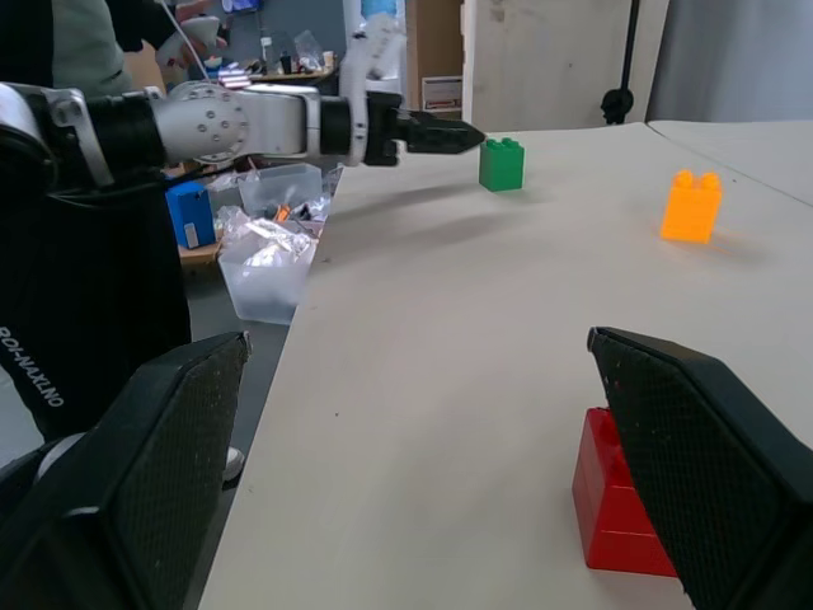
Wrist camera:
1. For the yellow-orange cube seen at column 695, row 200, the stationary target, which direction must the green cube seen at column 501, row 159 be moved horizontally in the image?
Right.
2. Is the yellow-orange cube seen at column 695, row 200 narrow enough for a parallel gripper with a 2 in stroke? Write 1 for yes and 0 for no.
1
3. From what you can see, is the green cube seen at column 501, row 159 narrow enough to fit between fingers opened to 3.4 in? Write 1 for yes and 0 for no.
1
